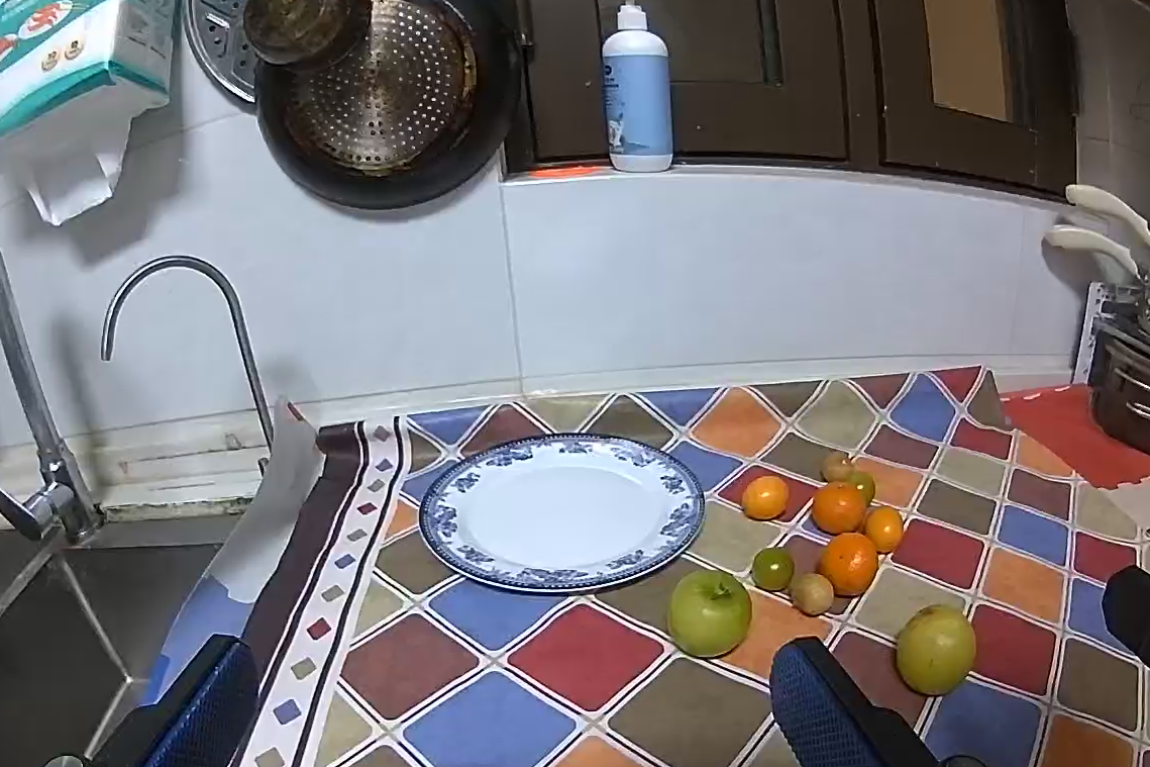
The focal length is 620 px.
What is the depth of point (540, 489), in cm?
51.6
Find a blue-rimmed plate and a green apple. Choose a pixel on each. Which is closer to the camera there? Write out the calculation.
Blue-rimmed plate: pixel (546, 513), depth ≈ 48.5 cm
Green apple: pixel (709, 609), depth ≈ 31.7 cm
Depths: 31.7 < 48.5
Closer: green apple
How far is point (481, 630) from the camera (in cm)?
37.8
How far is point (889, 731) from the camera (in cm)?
7.2
